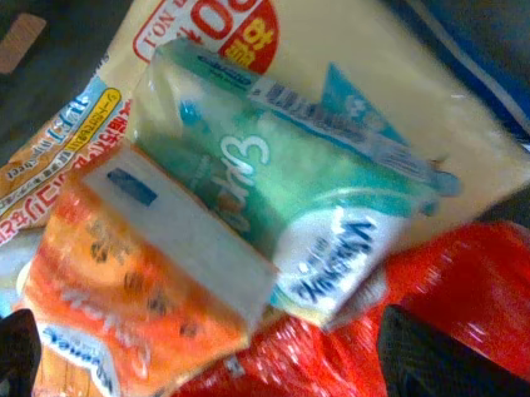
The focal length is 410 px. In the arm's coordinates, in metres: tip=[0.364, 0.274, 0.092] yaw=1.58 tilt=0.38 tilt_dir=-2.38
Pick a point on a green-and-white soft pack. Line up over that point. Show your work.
Green-and-white soft pack: pixel (312, 185)
Spot straight below the gripper: (207, 329)
Offset right in the image: about 0.022 m
Offset up in the image: about 0.034 m
Image right, in the arm's axes = (cos(yaw), sin(yaw)) = (cos(1.58), sin(1.58)) = (-0.009, 1.000)
Image up, in the arm's axes = (-sin(yaw), cos(yaw)) = (-1.000, -0.009)
Move = offset right * image right + offset up * image up = 0.022 * (-0.009, 1.000) + 0.034 * (-1.000, -0.009) = (-0.034, 0.022) m
Goal = tip + move = (0.364, 0.274) + (-0.034, 0.022) = (0.330, 0.296) m
Distance to move = sqrt((-0.034)^2 + 0.022^2) = 0.040 m
Lined up before moving (within 0.02 m)? 0.040 >= 0.02, so no
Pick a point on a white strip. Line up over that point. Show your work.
White strip: pixel (183, 238)
Spot straight below the gripper: (207, 329)
Offset right in the image: about -0.005 m
Offset up in the image: about 0.023 m
Image right, in the arm's axes = (cos(yaw), sin(yaw)) = (cos(1.58), sin(1.58)) = (-0.009, 1.000)
Image up, in the arm's axes = (-sin(yaw), cos(yaw)) = (-1.000, -0.009)
Move = offset right * image right + offset up * image up = -0.005 * (-0.009, 1.000) + 0.023 * (-1.000, -0.009) = (-0.023, -0.005) m
Goal = tip + move = (0.364, 0.274) + (-0.023, -0.005) = (0.341, 0.269) m
Distance to move = sqrt((-0.023)^2 + (-0.005)^2) = 0.024 m
Lined up before moving (within 0.02 m)? 0.024 >= 0.02, so no
